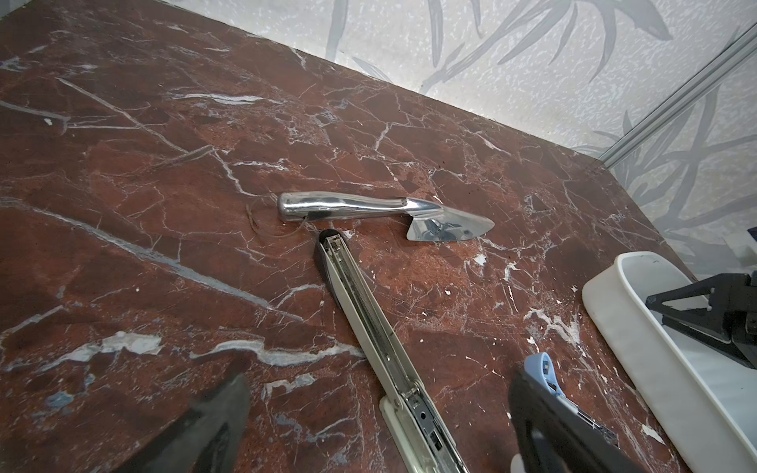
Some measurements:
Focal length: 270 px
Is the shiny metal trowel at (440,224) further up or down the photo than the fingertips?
Up.
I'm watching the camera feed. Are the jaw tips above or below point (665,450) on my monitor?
Above.
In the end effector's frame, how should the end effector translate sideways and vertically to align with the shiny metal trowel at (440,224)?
8.0cm right; 4.5cm down.
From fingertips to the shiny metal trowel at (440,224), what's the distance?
Approx. 24.8cm.
